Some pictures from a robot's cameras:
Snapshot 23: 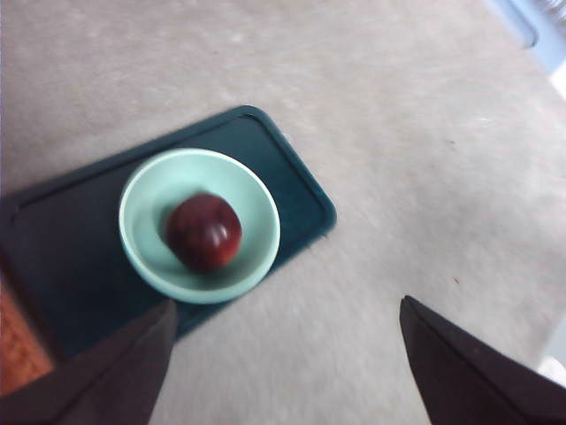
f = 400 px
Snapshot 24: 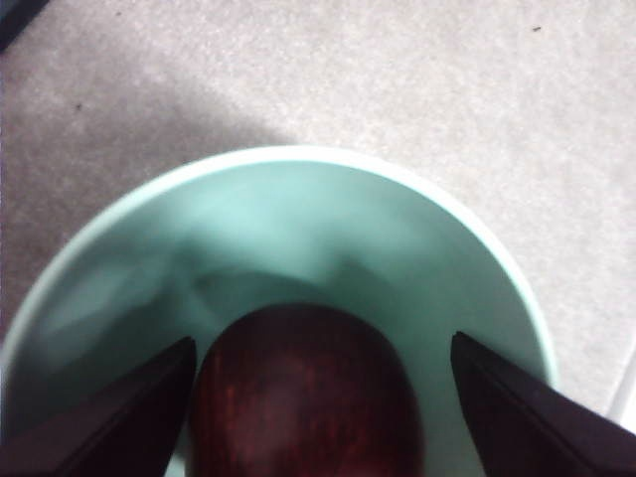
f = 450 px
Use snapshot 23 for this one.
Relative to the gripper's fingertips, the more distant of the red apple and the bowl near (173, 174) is the bowl.
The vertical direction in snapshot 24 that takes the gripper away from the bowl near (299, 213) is down.
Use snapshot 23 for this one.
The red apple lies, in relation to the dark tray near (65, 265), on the right side of it in the image.
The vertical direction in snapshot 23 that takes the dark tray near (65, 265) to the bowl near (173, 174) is up.
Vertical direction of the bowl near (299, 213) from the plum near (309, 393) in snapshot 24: up
